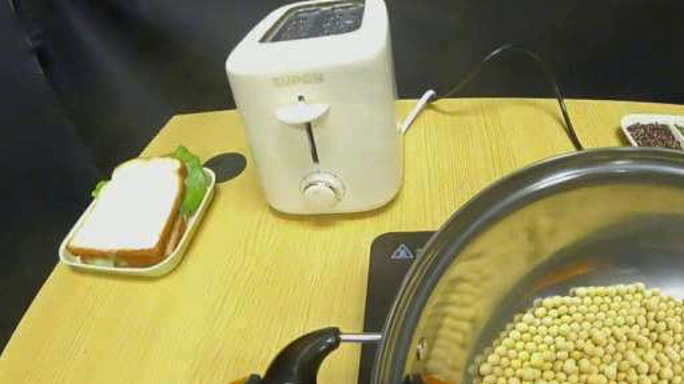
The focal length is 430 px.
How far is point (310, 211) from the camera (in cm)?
34.9
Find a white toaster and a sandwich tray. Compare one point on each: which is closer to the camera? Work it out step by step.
White toaster: pixel (314, 58), depth ~ 26.4 cm
Sandwich tray: pixel (166, 264), depth ~ 30.5 cm
Compare the depths: 26.4 < 30.5
Closer: white toaster
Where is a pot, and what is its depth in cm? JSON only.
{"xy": [616, 215], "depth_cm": 19.5}
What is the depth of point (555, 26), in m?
0.50
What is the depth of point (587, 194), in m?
0.19
